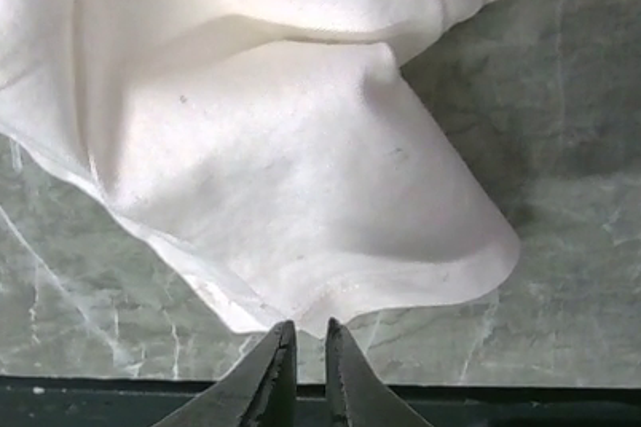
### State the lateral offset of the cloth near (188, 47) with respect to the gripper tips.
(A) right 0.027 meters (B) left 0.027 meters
B

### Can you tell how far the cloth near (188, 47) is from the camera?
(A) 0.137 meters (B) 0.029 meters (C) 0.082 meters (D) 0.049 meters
A

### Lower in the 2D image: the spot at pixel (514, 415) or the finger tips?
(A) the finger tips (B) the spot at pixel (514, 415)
B

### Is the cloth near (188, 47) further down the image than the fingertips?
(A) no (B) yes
A

